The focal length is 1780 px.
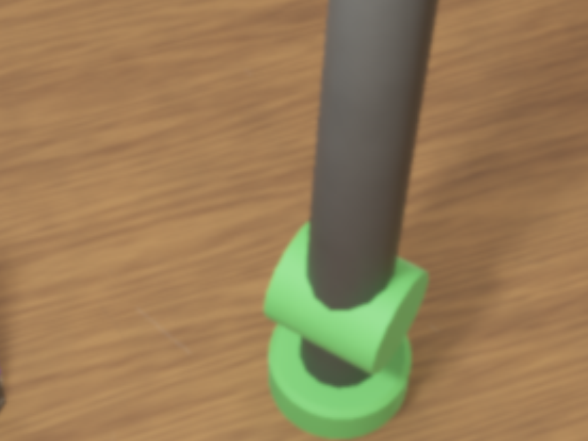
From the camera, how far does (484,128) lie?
1.217 meters

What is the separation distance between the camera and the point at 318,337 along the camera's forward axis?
1008mm

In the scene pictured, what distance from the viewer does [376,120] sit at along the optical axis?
2.772 feet

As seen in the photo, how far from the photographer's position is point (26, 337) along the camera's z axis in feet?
3.673
